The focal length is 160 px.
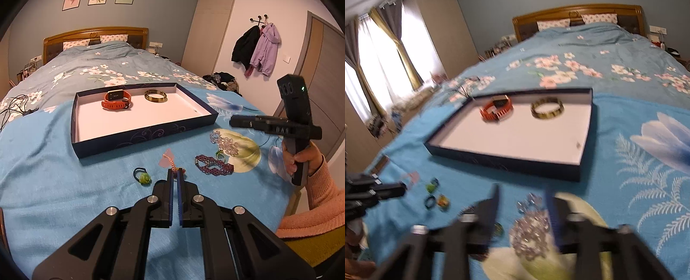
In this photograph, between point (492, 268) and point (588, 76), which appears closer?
point (492, 268)

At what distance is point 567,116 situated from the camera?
271mm

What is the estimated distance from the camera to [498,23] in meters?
2.145

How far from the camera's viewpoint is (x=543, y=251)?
125 millimetres

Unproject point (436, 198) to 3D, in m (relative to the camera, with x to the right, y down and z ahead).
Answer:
(-0.122, 0.086, 0.214)

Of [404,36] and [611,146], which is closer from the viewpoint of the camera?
[611,146]

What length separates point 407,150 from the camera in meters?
0.369

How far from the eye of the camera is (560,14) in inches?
62.85

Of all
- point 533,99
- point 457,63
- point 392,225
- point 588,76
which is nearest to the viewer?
point 392,225

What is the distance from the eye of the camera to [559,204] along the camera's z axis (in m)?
0.091

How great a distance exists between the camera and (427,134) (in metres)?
0.381

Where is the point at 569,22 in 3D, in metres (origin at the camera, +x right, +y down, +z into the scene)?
(0.636, -1.471, 1.575)

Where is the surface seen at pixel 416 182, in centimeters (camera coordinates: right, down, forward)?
(-18.9, 7.7, 25.6)

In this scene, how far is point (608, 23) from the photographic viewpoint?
1.245 m

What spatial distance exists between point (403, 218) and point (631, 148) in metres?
0.358

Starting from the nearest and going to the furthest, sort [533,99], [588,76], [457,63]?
[533,99] → [588,76] → [457,63]

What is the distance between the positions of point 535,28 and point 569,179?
2.330m

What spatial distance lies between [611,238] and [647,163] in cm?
14.8

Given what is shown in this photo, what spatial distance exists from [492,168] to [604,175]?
0.151m

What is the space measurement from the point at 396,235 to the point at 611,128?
377 mm

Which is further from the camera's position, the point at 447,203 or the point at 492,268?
the point at 447,203

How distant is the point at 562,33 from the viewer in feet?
4.944

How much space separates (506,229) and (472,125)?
0.810 feet
